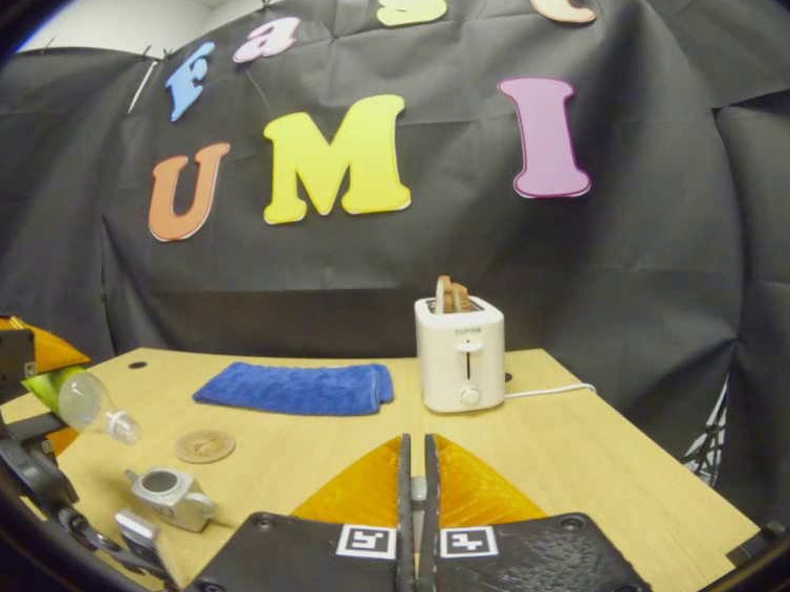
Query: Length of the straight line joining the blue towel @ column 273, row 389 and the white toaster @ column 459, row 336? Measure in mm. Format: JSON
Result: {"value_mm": 358}
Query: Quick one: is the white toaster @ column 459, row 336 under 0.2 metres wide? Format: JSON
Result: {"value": true}
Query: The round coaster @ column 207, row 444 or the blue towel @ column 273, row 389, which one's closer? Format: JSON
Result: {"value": "round coaster"}
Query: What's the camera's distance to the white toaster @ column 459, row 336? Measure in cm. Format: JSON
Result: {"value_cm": 45.2}
